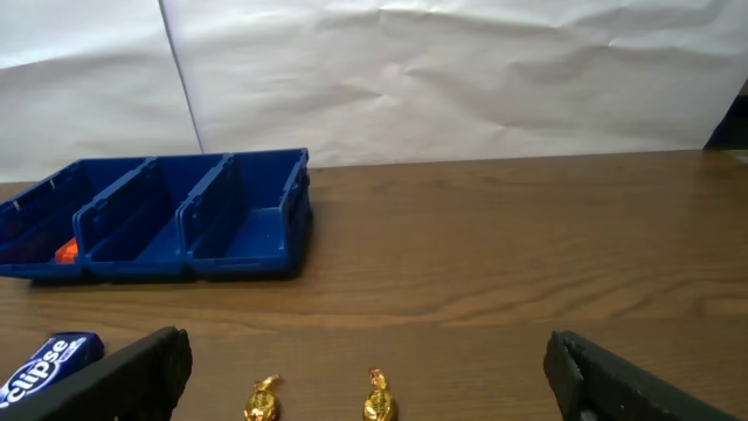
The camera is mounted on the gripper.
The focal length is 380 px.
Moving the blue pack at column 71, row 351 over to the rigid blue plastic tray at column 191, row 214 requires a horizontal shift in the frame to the right.
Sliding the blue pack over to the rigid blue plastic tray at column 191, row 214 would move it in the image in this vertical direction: up.
